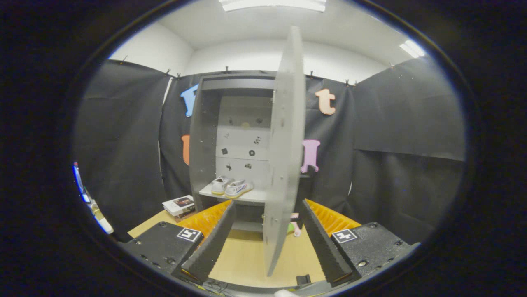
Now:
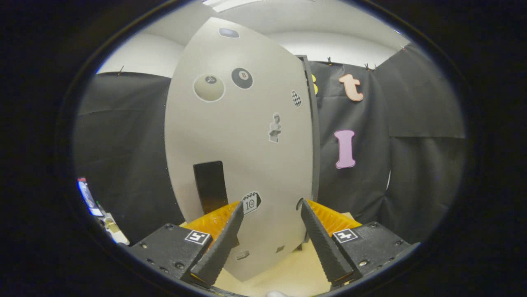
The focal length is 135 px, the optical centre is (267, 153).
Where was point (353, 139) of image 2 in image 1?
[319, 148]
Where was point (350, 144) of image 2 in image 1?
[315, 153]
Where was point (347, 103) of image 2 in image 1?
[318, 115]
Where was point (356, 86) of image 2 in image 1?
[331, 100]
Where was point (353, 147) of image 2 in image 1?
[317, 155]
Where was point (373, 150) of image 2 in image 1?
[336, 159]
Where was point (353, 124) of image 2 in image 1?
[320, 135]
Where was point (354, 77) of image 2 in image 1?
[330, 92]
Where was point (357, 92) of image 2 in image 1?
[330, 106]
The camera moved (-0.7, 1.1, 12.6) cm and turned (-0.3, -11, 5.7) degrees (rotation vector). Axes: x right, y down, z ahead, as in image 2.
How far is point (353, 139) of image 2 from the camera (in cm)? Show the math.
In image 1: (319, 148)
Lens distortion: too large to triangulate
Depth ≈ 80.0 cm
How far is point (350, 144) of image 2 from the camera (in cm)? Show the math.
In image 1: (315, 153)
Lens distortion: too large to triangulate
Depth ≈ 80.8 cm
